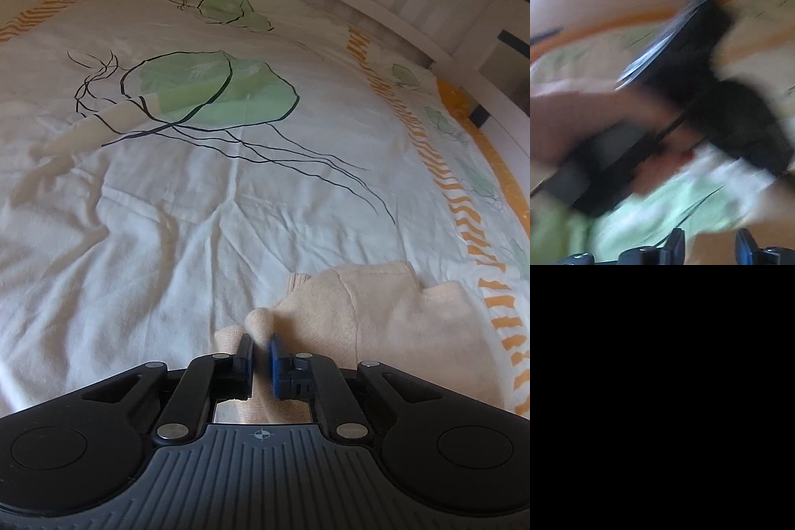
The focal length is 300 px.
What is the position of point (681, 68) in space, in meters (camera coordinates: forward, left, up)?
(0.180, -0.011, 0.039)

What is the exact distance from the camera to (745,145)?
0.195 m

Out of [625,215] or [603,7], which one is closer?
[625,215]

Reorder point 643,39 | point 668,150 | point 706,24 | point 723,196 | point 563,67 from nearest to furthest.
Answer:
point 706,24 → point 668,150 → point 723,196 → point 563,67 → point 643,39

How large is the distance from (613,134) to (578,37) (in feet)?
2.853

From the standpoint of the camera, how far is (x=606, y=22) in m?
1.052

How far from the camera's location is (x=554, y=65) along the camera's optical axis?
27.70 inches

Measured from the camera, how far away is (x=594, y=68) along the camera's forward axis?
73.1cm

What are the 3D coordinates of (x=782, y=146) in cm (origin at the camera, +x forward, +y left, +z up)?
(18.7, -7.9, -0.8)

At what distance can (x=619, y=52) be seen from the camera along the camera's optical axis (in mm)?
791

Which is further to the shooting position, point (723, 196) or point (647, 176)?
point (723, 196)

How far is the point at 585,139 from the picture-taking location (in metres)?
0.185

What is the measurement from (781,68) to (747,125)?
53.5cm

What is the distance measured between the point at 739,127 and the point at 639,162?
0.069 metres

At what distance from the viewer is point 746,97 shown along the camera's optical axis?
18.5 cm

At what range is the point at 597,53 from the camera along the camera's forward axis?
77.3 cm

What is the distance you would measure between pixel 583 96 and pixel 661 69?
0.168ft

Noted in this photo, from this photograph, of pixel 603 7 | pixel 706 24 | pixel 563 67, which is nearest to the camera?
pixel 706 24

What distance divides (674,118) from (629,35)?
0.744 m

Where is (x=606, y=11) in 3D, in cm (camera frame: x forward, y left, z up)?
(104.8, 22.2, 45.8)

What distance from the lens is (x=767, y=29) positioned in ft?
3.150

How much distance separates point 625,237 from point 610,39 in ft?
2.247

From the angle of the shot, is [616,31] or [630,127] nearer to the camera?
[630,127]
